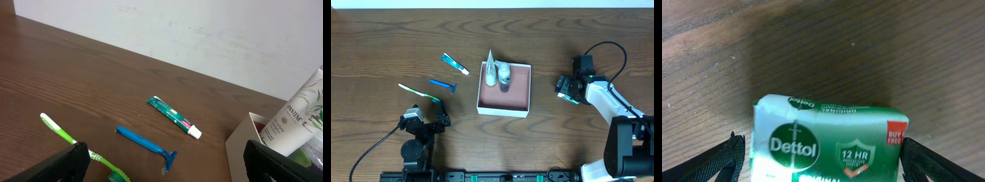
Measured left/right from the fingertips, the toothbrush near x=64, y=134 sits 16 centimetres to the left.
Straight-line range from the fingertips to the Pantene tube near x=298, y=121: 24 centimetres.
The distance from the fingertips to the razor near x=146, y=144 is 20 centimetres.
